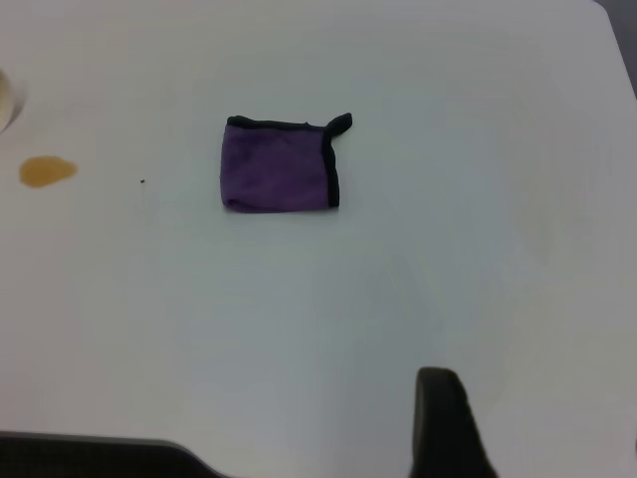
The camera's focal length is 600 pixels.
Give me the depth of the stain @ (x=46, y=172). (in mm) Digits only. 592
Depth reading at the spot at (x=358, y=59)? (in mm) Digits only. 694
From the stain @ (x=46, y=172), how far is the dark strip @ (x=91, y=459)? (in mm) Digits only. 285
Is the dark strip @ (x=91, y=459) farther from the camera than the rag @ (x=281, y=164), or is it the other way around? rag
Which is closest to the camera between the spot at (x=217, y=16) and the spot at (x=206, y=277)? spot at (x=206, y=277)
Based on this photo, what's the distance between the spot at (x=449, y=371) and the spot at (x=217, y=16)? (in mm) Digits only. 494
